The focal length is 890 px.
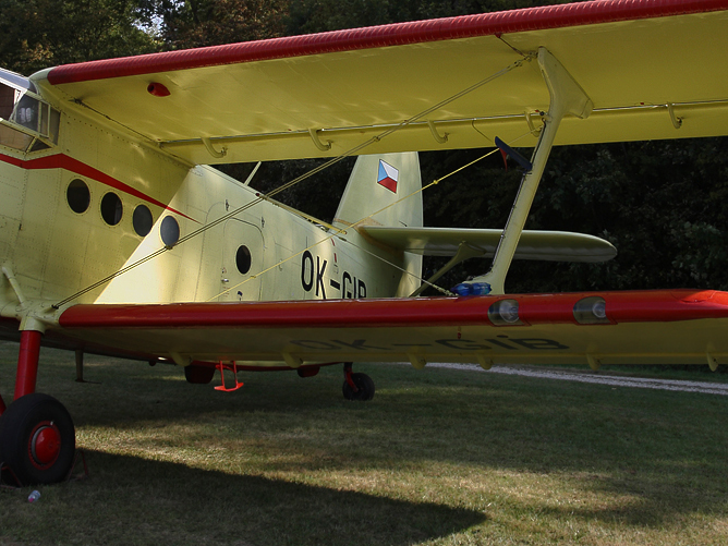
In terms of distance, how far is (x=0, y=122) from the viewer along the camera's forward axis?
5.80 m

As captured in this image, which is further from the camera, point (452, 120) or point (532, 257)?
point (532, 257)

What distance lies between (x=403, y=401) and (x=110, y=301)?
444cm

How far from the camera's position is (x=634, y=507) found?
18.7 feet

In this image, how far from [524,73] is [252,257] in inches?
129

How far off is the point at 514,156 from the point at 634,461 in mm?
2905

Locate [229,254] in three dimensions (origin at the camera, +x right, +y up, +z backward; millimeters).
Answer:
(-1221, 177, -8002)

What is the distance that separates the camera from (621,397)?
11.2 meters

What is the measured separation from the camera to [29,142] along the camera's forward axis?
6.00 metres

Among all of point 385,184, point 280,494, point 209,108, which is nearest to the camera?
point 280,494

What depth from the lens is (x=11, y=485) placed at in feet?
17.1

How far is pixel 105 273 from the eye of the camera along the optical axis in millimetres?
6556

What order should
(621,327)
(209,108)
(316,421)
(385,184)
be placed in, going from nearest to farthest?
(621,327) < (209,108) < (316,421) < (385,184)

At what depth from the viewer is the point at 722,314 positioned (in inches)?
166

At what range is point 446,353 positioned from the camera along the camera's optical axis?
541 cm

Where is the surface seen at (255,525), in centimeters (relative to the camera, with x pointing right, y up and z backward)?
(-59, -135, -489)

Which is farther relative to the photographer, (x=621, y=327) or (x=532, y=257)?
(x=532, y=257)

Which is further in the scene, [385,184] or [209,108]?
[385,184]

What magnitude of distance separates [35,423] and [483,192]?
16.6 meters

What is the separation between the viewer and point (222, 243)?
25.9 ft

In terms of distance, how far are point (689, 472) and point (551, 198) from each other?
13.1m

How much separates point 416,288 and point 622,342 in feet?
23.5

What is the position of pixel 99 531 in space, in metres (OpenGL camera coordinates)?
(-1.35, -1.31, -4.60)
